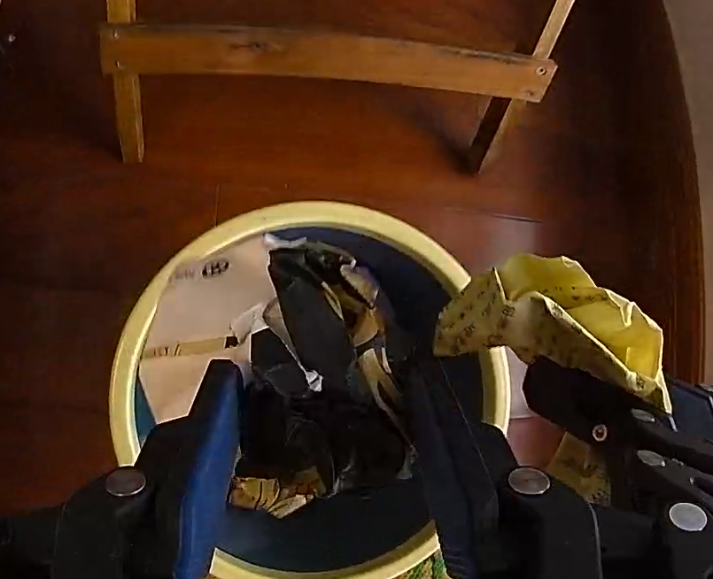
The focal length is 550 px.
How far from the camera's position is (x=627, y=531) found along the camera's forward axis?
7.1cm

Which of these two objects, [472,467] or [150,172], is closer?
[472,467]

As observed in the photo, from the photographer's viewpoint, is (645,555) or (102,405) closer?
(645,555)

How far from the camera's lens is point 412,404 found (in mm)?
113

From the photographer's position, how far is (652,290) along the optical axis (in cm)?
72.2

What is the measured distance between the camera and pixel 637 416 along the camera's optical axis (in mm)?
108

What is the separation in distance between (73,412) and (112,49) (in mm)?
375

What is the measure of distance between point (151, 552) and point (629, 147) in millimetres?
849

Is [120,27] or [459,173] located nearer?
[120,27]

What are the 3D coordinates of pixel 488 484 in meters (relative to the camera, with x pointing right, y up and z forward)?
(0.021, -0.031, 0.079)

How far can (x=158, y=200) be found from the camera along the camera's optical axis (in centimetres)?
55.6

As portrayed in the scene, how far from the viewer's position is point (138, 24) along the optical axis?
39.9 centimetres

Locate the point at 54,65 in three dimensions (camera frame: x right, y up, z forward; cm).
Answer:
(-35.6, 26.1, 52.8)

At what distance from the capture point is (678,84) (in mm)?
691

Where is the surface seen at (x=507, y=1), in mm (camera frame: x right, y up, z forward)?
(243, 443, 736)

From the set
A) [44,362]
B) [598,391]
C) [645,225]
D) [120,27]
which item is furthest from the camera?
[645,225]

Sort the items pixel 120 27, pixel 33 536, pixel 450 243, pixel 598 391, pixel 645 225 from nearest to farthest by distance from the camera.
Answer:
pixel 33 536 < pixel 598 391 < pixel 120 27 < pixel 450 243 < pixel 645 225

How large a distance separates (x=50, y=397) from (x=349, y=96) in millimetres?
490

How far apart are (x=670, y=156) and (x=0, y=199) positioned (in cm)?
91.3

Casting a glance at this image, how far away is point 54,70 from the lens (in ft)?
1.732

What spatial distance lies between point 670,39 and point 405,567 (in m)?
0.830

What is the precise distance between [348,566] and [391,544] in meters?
0.034

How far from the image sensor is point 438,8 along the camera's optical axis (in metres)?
0.701
